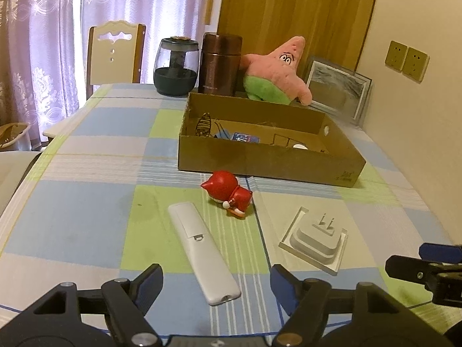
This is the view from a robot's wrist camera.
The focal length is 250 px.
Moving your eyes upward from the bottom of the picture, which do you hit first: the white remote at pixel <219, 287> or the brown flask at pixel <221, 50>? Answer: the white remote
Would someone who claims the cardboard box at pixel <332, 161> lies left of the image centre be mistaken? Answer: yes
